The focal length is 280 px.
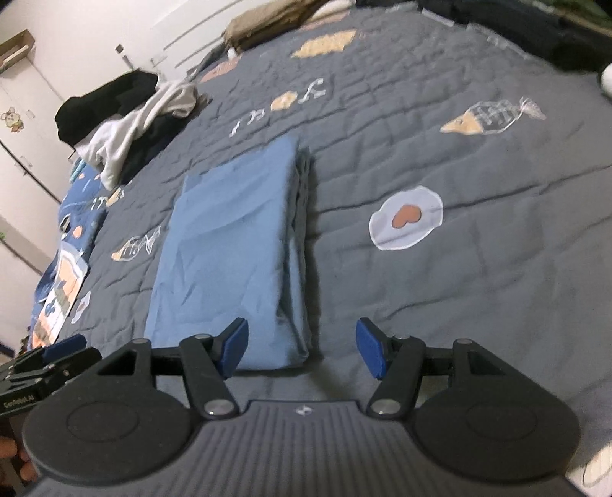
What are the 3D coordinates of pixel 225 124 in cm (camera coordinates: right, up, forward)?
(-17.2, 29.1, 56.1)

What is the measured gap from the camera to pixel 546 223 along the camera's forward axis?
162 mm

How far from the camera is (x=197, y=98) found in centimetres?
78.7

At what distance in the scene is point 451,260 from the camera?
0.19 meters

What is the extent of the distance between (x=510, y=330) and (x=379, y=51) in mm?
592

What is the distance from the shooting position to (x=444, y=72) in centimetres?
33.2

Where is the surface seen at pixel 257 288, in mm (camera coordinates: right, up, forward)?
(-35, -24, 215)

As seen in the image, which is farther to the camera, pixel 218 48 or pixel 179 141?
pixel 218 48

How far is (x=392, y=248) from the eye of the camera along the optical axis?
21.9 centimetres

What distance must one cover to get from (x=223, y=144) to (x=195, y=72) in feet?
4.51

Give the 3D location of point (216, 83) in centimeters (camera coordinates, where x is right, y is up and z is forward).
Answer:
(-34.4, 68.5, 93.7)

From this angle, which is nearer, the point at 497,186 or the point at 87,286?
the point at 497,186

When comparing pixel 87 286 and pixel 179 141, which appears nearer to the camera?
pixel 87 286

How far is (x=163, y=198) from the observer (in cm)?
47.2

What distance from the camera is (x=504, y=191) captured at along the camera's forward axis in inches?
7.64

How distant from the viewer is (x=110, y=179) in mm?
685

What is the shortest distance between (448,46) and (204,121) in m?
0.60

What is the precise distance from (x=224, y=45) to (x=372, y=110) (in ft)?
4.88

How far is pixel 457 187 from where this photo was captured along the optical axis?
220 millimetres

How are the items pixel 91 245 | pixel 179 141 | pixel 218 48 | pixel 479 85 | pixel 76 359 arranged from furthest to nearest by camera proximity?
pixel 218 48
pixel 179 141
pixel 91 245
pixel 479 85
pixel 76 359

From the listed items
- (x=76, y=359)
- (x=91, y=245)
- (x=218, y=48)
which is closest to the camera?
(x=76, y=359)

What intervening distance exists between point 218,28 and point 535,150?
1.83 metres

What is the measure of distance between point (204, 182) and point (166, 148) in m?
0.44
